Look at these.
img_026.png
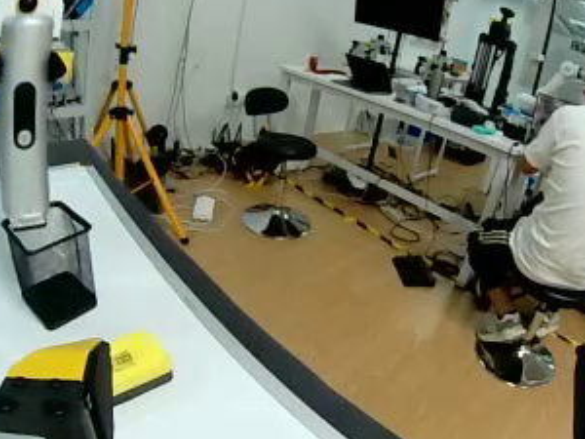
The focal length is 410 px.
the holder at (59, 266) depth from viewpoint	0.353 metres
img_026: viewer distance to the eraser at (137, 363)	0.327 metres
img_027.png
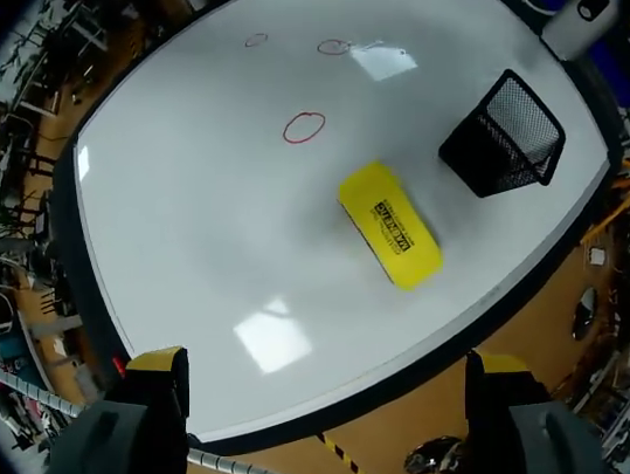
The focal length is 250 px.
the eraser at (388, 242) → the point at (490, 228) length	0.125 metres
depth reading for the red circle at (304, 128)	0.236 metres
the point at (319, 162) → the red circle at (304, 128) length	0.042 metres
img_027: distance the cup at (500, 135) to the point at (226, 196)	0.251 metres
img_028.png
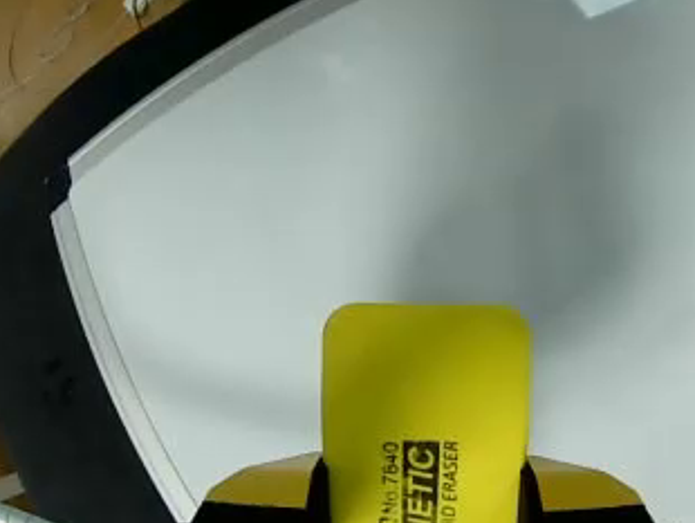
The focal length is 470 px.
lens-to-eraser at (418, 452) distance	0.094 metres
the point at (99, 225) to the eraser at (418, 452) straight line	0.202 metres
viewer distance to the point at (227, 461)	0.199 metres
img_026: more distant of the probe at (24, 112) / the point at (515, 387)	the point at (515, 387)
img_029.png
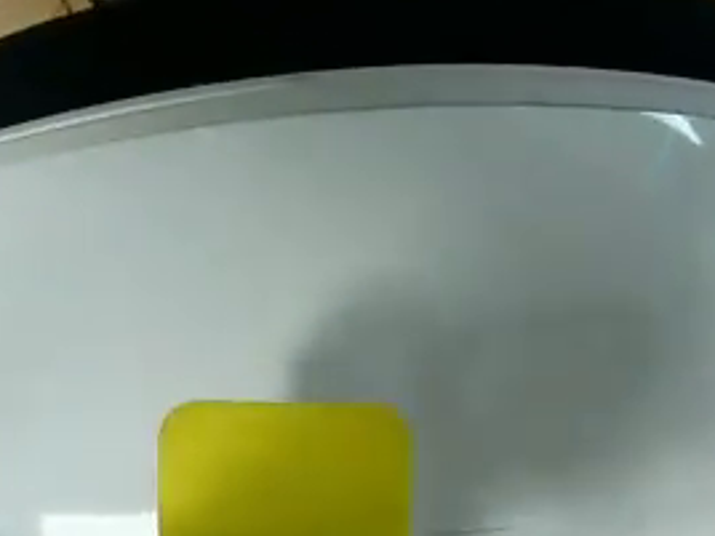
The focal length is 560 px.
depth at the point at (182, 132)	0.181 metres
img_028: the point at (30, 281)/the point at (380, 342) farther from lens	the point at (30, 281)
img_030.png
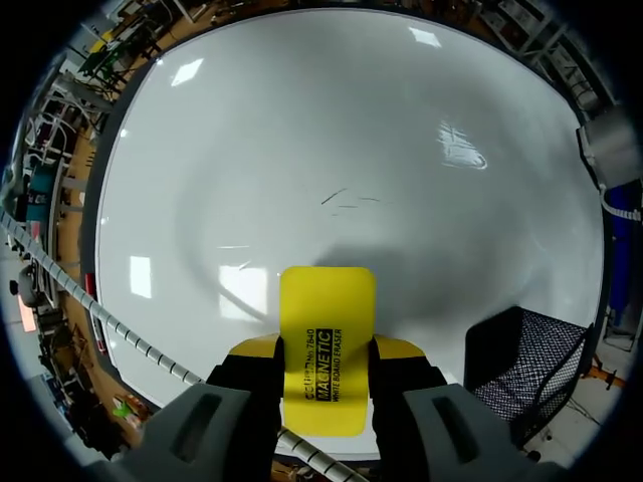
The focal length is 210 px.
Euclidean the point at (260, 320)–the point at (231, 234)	0.071 metres
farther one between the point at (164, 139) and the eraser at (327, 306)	the point at (164, 139)
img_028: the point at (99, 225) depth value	0.222 metres
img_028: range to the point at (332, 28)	0.204 metres
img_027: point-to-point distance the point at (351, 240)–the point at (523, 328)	0.254 metres
